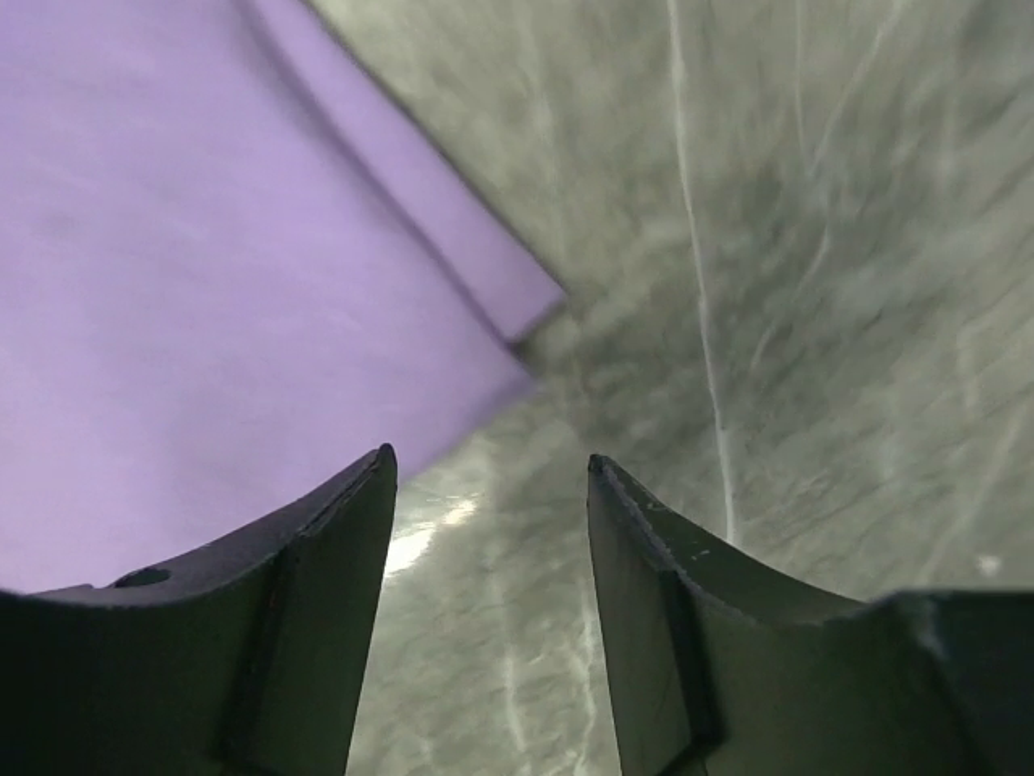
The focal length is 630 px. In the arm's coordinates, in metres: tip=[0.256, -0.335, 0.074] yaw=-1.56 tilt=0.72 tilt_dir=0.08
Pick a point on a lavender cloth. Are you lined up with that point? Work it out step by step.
Lavender cloth: at (256, 286)
Where the gripper would land, going straight down: (508, 416)
Offset right in the picture: about -0.074 m
Offset up in the picture: about 0.041 m
Picture right, in the arm's axes = (cos(yaw), sin(yaw)) = (cos(-1.56), sin(-1.56)) = (0.011, -1.000)
Picture up, in the arm's axes = (-sin(yaw), cos(yaw)) = (1.000, 0.011)
Move = offset right * picture right + offset up * picture up = -0.074 * (0.011, -1.000) + 0.041 * (1.000, 0.011) = (0.040, 0.074) m
Goal = tip + move = (0.256, -0.335) + (0.040, 0.074) = (0.296, -0.261) m
Distance to move = sqrt(0.040^2 + 0.074^2) = 0.084 m
Lined up (within 0.02 m)? 0.084 >= 0.02, so no
